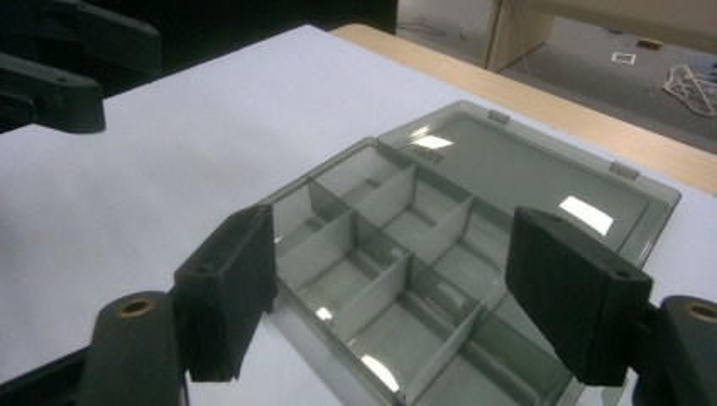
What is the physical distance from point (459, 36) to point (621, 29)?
0.882 m

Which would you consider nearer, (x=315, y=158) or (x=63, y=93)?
(x=63, y=93)

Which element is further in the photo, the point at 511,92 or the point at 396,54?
the point at 396,54

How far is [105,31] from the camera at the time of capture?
0.193 m

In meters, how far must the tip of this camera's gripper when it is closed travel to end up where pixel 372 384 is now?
0.096

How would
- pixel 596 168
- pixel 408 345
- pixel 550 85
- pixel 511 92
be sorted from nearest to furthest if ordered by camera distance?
pixel 408 345 < pixel 596 168 < pixel 511 92 < pixel 550 85

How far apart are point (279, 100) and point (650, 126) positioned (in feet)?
5.367

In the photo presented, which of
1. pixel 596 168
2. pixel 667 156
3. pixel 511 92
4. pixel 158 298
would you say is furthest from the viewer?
pixel 511 92

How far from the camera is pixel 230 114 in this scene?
397 millimetres

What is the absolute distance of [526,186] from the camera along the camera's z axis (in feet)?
0.988

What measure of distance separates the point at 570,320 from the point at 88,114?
7.20 inches

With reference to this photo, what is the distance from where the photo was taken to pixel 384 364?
0.209 meters

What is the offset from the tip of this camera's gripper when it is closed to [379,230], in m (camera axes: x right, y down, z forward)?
(0.005, 0.011, 0.114)

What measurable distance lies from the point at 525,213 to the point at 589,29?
2.555 metres

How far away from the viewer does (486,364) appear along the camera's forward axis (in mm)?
204

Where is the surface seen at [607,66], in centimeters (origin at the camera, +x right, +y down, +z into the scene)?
(122.3, -66.6, 178.4)

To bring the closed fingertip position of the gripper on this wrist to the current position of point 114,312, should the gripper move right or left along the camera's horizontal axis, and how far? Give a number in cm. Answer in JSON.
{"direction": "left", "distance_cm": 5.0}

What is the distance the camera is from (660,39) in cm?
124.8

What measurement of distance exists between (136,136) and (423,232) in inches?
12.09

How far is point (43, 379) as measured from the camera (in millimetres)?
57

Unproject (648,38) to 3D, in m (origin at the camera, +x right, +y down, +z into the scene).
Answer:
(1.009, -0.573, 1.267)

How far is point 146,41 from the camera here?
7.70 inches

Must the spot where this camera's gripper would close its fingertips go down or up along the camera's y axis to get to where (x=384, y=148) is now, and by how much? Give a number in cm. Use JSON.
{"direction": "up", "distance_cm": 4.9}

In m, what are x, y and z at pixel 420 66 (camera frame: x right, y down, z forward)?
(0.086, -0.186, 0.503)

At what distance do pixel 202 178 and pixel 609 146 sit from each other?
39.8cm

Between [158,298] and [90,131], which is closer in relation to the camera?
[158,298]

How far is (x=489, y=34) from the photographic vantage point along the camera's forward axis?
1.599 metres
